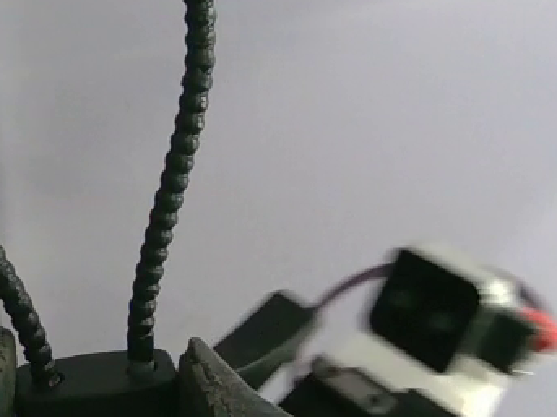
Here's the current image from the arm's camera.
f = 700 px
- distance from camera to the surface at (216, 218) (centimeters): 75
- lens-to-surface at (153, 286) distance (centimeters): 13
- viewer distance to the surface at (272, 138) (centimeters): 75
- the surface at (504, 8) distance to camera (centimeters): 73
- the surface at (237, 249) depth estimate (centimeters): 75
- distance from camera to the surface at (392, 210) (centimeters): 73
